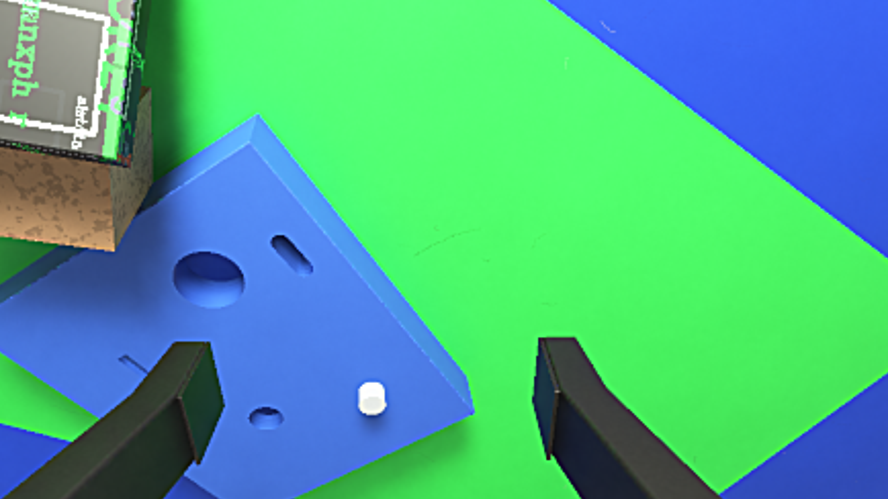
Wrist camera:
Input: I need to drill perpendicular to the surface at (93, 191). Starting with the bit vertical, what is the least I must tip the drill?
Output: 0 deg.
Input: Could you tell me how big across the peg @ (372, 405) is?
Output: 0.01 m.
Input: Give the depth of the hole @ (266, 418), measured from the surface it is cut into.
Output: 0.01 m.
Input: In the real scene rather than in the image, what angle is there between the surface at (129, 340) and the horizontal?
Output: 0 deg.
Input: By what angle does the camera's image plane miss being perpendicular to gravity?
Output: 34 deg.
